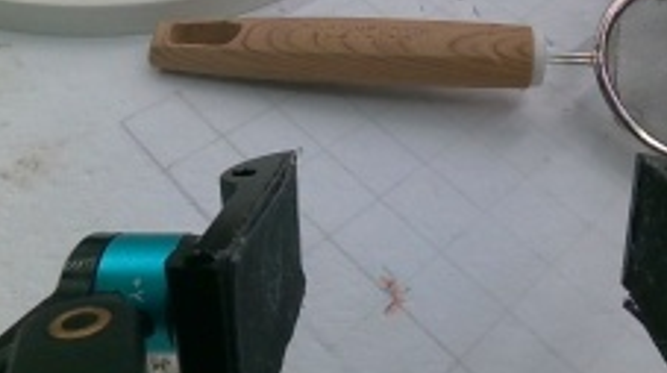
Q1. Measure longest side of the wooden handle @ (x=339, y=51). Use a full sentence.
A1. Taking its longest dimension, the wooden handle @ (x=339, y=51) measures about 11.9cm.

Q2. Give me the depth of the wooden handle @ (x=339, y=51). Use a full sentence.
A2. The camera sees the wooden handle @ (x=339, y=51) at a depth of 19.7cm.

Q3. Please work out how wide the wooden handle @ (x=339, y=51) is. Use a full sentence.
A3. The real-world width of the wooden handle @ (x=339, y=51) is close to 2.0cm.

